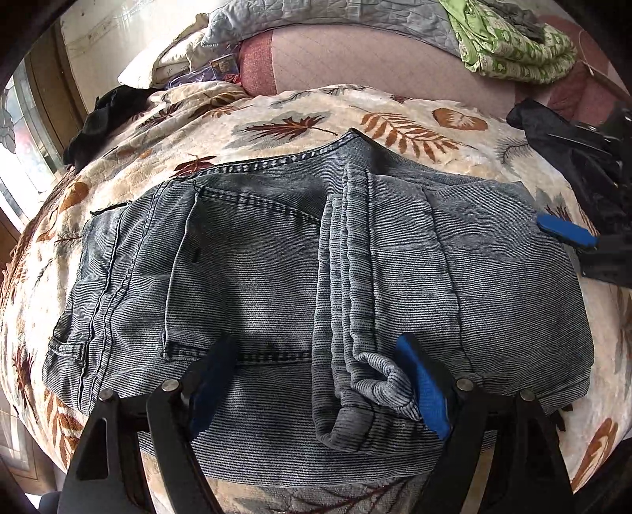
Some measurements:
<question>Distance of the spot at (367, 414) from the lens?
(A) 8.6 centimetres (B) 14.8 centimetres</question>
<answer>A</answer>
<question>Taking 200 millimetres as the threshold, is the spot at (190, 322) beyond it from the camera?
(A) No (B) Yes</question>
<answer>A</answer>
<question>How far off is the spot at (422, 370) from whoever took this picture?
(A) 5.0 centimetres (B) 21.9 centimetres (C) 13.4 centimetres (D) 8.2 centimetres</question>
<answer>D</answer>
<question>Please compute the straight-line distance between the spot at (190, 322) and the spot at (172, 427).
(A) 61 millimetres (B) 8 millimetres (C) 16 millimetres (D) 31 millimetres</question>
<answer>A</answer>
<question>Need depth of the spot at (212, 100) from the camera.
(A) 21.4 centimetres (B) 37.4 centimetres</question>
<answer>B</answer>
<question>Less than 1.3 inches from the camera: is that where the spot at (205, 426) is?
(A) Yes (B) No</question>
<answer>B</answer>
